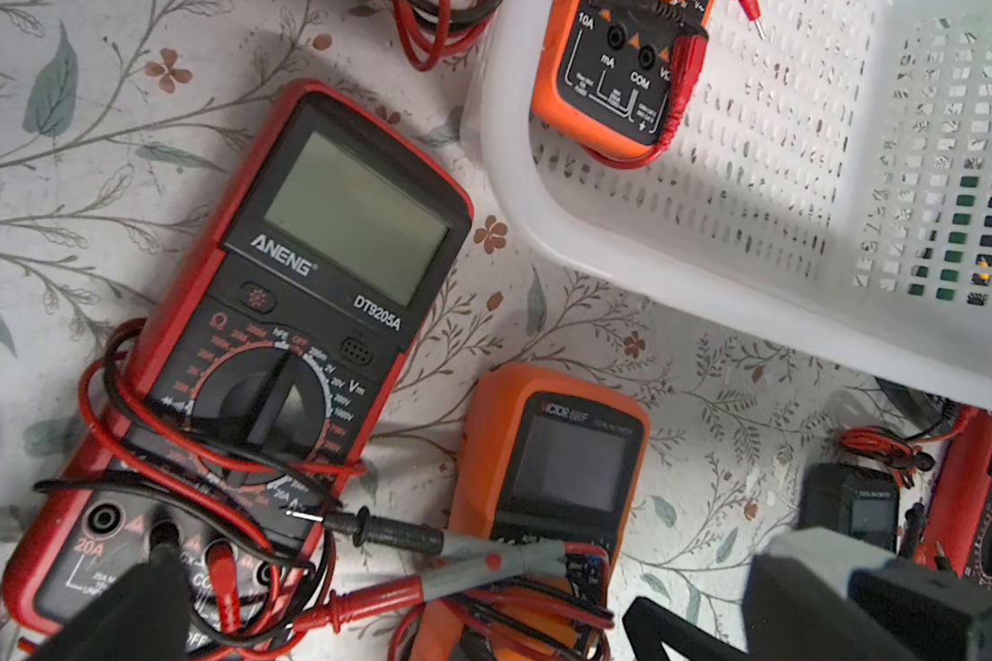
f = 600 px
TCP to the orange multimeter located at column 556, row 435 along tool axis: 13.1 centimeters
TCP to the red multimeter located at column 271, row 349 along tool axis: 10.7 centimeters
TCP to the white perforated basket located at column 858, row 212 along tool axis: 28.3 centimeters
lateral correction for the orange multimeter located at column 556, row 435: right
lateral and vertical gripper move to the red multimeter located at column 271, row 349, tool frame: left: 6.4 centimeters / down: 3.3 centimeters
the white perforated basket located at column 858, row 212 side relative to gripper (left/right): right
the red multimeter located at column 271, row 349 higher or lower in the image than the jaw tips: higher
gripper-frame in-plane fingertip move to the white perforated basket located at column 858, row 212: right: 25.2 centimeters / down: 6.2 centimeters
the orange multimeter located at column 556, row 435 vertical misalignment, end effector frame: down: 9.2 centimeters
